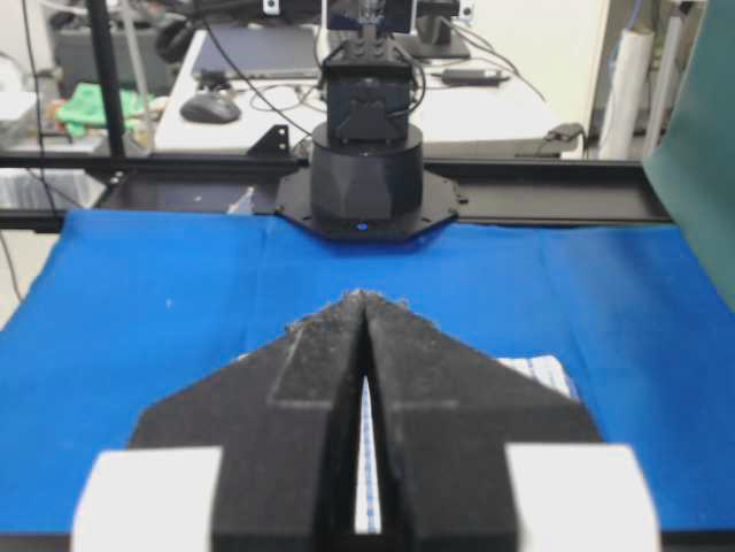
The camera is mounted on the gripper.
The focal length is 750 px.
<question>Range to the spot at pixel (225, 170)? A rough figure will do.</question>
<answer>0.83 m.</answer>
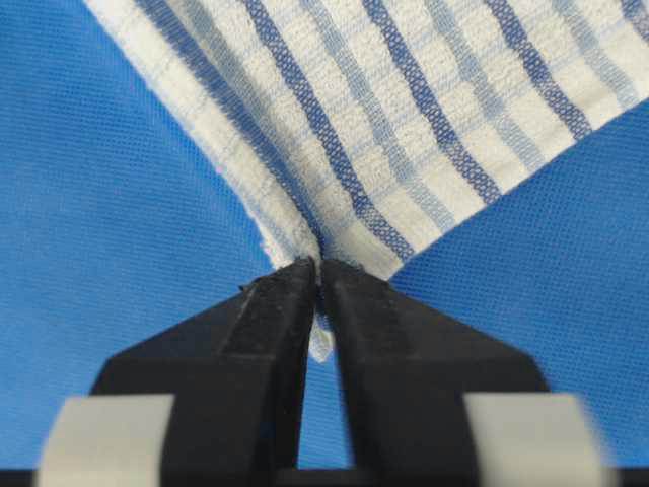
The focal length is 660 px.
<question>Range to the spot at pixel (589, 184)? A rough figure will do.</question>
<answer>0.17 m.</answer>
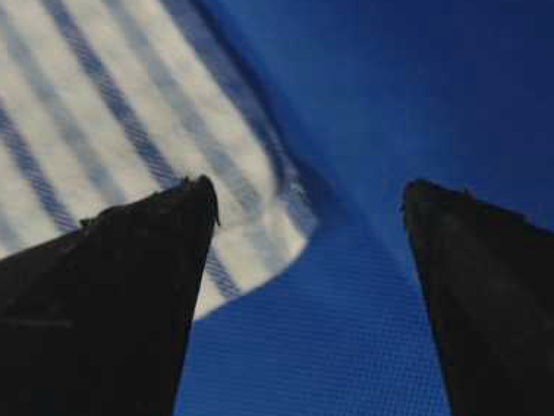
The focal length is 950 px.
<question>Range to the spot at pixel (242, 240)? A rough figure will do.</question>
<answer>0.24 m.</answer>
